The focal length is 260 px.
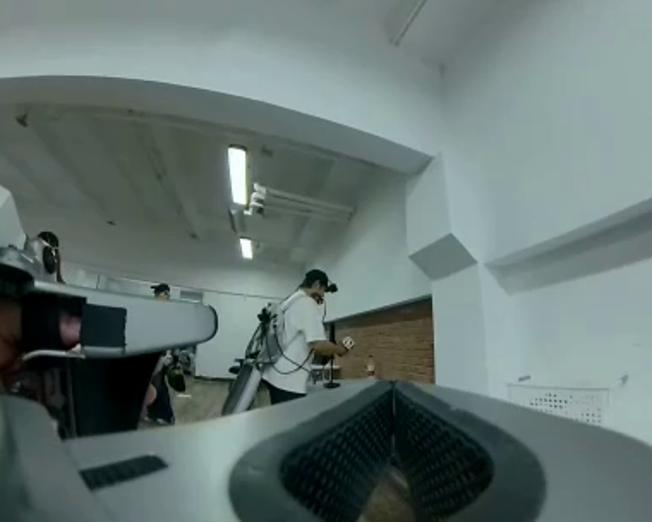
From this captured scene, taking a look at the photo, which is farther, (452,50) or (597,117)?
(452,50)

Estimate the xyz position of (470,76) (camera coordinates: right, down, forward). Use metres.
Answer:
(0.828, -1.162, 1.222)

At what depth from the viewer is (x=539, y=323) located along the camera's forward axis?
83.3cm

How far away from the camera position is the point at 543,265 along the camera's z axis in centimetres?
85.0

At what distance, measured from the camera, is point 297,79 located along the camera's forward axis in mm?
1166

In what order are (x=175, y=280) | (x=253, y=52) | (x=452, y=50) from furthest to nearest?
(x=175, y=280), (x=452, y=50), (x=253, y=52)

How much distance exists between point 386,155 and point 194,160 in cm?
286.5

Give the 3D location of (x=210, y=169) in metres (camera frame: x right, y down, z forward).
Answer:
(-1.558, -1.181, 3.342)

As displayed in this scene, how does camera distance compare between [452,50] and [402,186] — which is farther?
[402,186]

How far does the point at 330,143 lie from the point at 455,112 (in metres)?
0.840

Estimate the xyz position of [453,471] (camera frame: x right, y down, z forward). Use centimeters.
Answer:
(3.6, 6.8, 6.2)

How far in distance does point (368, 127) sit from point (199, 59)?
89.6cm

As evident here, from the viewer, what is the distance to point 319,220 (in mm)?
4133

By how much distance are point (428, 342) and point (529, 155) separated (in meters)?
1.315

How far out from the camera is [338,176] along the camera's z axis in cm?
309.6

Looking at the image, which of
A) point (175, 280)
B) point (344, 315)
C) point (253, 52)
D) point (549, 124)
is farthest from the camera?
point (175, 280)

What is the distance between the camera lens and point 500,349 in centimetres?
92.3

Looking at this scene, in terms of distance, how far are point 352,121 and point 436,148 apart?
0.506 metres

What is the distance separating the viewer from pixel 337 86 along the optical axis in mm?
1220

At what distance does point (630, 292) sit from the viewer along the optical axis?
477 millimetres

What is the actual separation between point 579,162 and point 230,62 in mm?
1565

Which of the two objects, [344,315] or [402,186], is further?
[344,315]

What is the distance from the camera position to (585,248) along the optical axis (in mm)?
661
